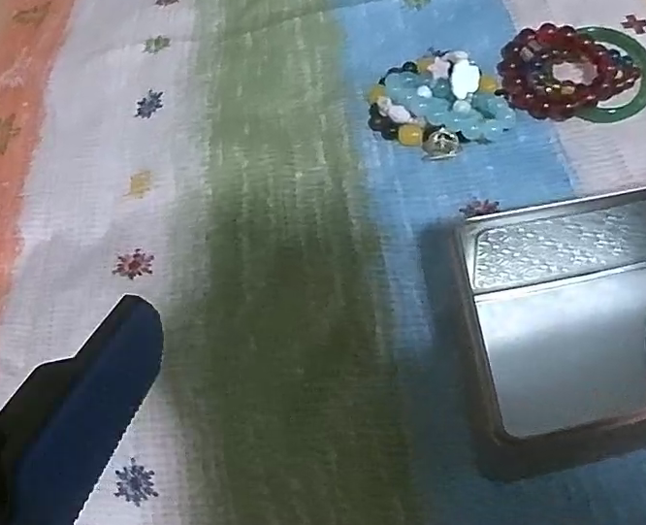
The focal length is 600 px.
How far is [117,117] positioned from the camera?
369 mm

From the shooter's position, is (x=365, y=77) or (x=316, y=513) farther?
(x=365, y=77)

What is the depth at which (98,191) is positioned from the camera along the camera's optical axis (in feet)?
1.12

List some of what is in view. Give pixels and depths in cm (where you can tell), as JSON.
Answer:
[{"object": "striped cloth", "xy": [259, 41], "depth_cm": 38.4}, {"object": "green bangle", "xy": [632, 105]}]

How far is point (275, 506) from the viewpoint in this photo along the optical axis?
242mm

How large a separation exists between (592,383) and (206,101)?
27.5cm

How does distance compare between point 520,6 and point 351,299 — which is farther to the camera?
point 520,6

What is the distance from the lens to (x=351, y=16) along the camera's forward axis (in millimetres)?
383

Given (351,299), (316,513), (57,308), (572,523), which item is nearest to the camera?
(572,523)

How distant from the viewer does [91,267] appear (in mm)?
316

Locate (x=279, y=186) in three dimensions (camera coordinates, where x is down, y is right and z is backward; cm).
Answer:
(-4.1, -2.4, -32.2)

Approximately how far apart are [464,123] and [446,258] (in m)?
0.09

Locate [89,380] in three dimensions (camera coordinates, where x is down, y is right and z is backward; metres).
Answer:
(0.021, -0.038, -0.092)

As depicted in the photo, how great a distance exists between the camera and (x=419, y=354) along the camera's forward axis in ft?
0.87

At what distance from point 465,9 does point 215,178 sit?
0.20 m

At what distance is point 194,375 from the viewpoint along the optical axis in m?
0.28

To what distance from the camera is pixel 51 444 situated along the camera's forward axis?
79mm
